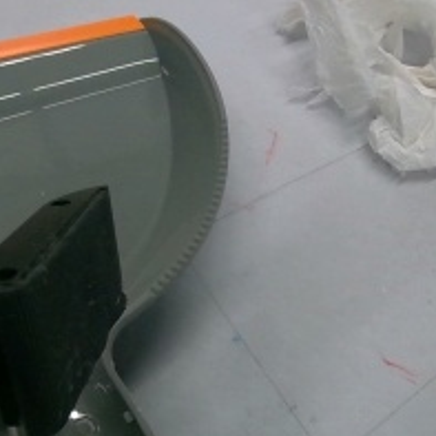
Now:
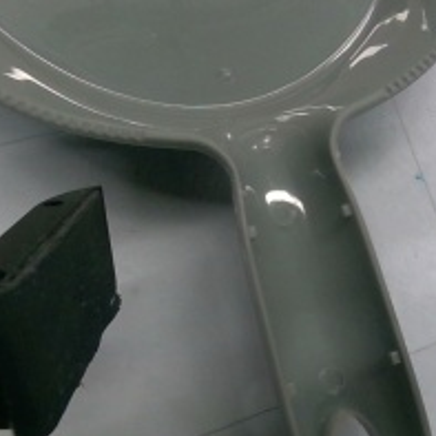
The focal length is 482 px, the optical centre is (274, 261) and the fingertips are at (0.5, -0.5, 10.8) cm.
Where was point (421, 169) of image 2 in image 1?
[237, 330]
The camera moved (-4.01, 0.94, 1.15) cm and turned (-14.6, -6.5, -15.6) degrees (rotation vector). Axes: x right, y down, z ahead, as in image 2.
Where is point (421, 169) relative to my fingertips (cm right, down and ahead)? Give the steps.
Same point in image 1: (237, 330)
Lens distortion: small
Without the rotation = (237, 330) rotated by (14.6, 6.5, 15.6) degrees = (291, 203)
Shift in x = 291 - 421 = -130 px
Pixels from centre = 291 - 274 = 17 px
Depth = (focal length * move right - pixels from centre * move ahead) / shift = (482 * (-4.01) - 17 * 1.15) / (-130) = (-1932.82 - 19.55) / (-130) = -1952.37 / (-130) = 15.0 cm
Right of the camera = (x - centre x) * depth / focal length = (421 - 274) * 15.0 / 482 = 4.6 cm
Down from the camera = (y - centre y) * depth / focal length = (169 - 261) * 15.0 / 482 = -2.9 cm
From the fingertips = (right, down, depth) - fingertips = (4.6, -2.9, 15.0) - (0.5, -0.5, 10.8) = (4.1, -2.4, 4.2) cm
Between the fingers? no
